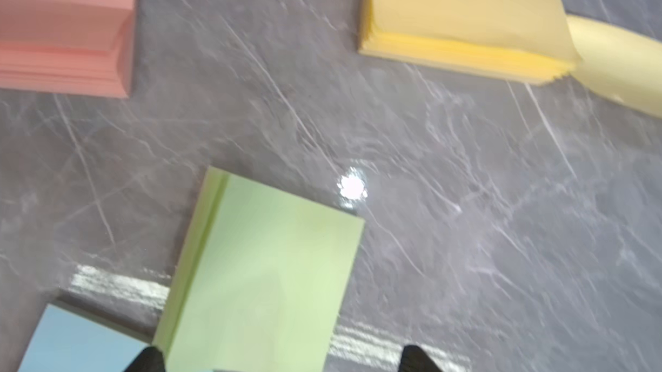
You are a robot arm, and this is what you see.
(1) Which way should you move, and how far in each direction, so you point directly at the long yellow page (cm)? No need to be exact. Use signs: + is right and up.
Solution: [19, 4]
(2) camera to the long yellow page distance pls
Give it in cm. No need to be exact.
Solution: 19
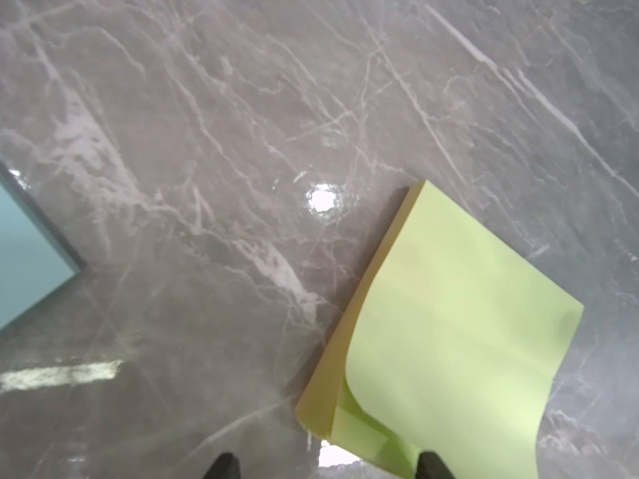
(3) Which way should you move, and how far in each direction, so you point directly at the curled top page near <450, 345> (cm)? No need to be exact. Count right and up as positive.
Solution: [4, 1]
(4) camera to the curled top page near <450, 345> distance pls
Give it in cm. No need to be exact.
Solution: 12
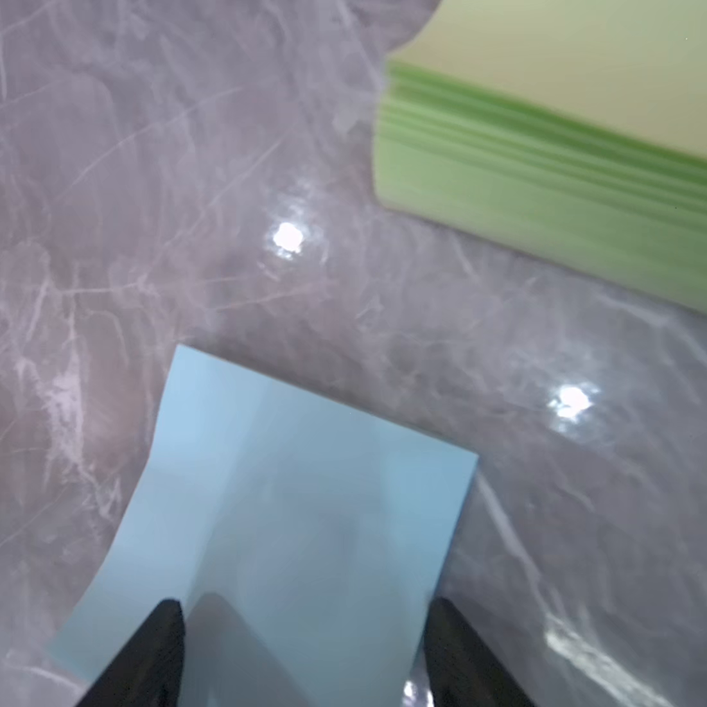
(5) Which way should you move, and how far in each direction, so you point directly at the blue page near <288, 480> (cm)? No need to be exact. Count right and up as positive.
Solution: [-1, 2]
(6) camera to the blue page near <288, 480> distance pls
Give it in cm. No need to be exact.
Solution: 11
